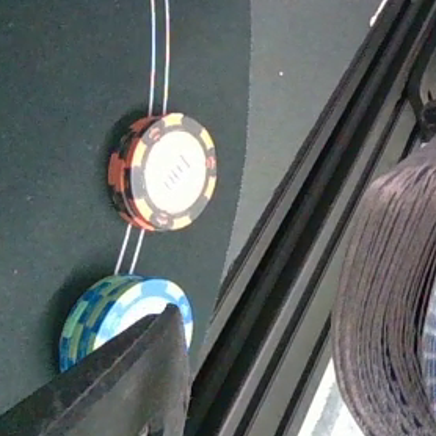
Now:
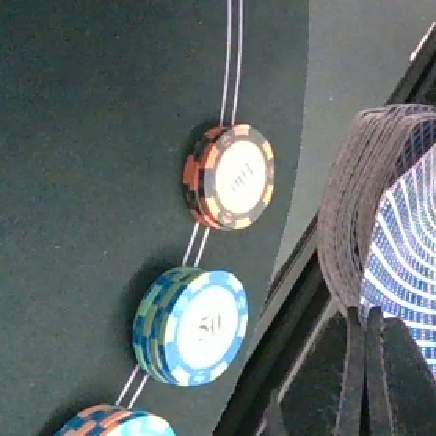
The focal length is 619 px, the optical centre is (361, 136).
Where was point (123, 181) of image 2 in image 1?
[32, 189]
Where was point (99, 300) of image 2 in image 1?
[13, 324]
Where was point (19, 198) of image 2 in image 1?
out of view
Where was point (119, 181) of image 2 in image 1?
[27, 189]
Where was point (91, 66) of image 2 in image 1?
out of view
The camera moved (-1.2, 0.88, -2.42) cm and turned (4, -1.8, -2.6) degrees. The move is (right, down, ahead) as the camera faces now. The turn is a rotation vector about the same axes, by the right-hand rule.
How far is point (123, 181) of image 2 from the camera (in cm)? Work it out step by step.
In image 1: (32, 189)
Lens distortion: small
Corrected for the turn = (32, 189) rotated by (-4, 1.8, 2.6) degrees = (51, 217)
Parallax in x = 51 - 123 = -72 px
Pixels from centre = 51 - 361 = -310 px
Depth = (focal length × move right - pixels from centre × move ahead) / parallax = (619 × (-1.2) - (-310) × (-2.42)) / (-72) = (-742.8 - 750.2) / (-72) = -1493 / (-72) = 20.7 cm
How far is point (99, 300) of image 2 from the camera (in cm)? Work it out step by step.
In image 1: (13, 324)
Lens distortion: small
Corrected for the turn = (13, 324) rotated by (-4, 1.8, 2.6) degrees = (21, 353)
Parallax in x = 21 - 99 = -78 px
Pixels from centre = 21 - 361 = -340 px
Depth = (focal length × move right - pixels from centre × move ahead) / parallax = (619 × (-1.2) - (-340) × (-2.42)) / (-78) = (-742.8 - 822.8) / (-78) = -1565.6 / (-78) = 20.1 cm
